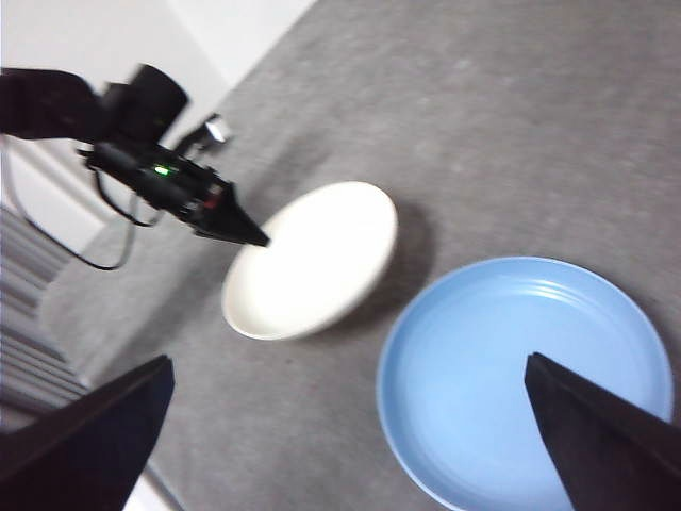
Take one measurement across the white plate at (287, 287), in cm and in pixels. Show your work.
True size ~ 19.1 cm
Edges: (243, 332), (382, 193)
Apparent size = sqrt((382 - 243)**2 + (332 - 193)**2) = 197 px
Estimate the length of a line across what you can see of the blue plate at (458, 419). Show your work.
True size ~ 19.7 cm
Edges: (412, 477), (617, 290)
Apparent size = sqrt((617 - 412)**2 + (477 - 290)**2) = 277 px
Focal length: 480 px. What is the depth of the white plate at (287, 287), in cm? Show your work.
Distance = focal length * true size / apparent size = 480 * 19.1 / 197 = 46.5 cm
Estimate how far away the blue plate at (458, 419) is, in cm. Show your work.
Distance = focal length * true size / apparent size = 480 * 19.7 / 277 = 34.1 cm
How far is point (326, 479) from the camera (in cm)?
38.4
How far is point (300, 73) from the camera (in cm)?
77.5
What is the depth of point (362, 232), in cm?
48.9
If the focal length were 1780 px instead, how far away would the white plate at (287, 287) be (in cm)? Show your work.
Distance = focal length * true size / apparent size = 1780 * 19.1 / 197 = 172.6 cm
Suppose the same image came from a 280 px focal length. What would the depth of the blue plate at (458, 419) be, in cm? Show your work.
Distance = focal length * true size / apparent size = 280 * 19.7 / 277 = 19.9 cm
